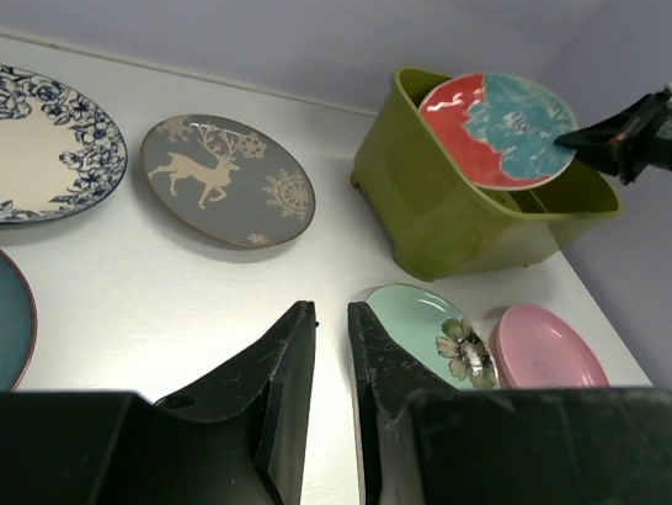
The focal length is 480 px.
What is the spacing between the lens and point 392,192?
63.7 cm

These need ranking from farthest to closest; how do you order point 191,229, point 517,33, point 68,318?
point 517,33
point 191,229
point 68,318

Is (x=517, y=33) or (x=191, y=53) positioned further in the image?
(x=517, y=33)

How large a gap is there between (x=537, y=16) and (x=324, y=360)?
0.73 metres

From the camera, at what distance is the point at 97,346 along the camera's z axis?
0.40 meters

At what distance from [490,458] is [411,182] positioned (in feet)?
1.91

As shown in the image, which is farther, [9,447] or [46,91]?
[46,91]

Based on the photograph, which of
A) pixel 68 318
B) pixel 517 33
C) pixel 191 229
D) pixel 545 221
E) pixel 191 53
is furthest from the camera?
pixel 517 33

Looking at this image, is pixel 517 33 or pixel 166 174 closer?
pixel 166 174

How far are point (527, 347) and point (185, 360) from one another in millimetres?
460

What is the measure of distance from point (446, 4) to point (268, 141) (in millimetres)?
381

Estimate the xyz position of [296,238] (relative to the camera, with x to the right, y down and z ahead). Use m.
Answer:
(-0.046, -0.016, 0.560)

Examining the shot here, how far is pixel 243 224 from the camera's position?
1.791ft

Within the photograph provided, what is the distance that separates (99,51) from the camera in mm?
641

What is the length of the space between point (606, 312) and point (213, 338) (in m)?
0.71

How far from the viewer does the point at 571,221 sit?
2.008ft

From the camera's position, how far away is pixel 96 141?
519 mm

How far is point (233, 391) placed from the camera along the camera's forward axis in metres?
0.08

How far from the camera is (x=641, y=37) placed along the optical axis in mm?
798

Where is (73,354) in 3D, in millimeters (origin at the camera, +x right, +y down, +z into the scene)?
(-210, 81, 387)

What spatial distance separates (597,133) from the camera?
58.8 centimetres

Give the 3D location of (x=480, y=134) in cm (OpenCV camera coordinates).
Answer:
(19.3, -15.7, 63.9)

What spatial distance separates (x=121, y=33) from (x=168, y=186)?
0.863 ft
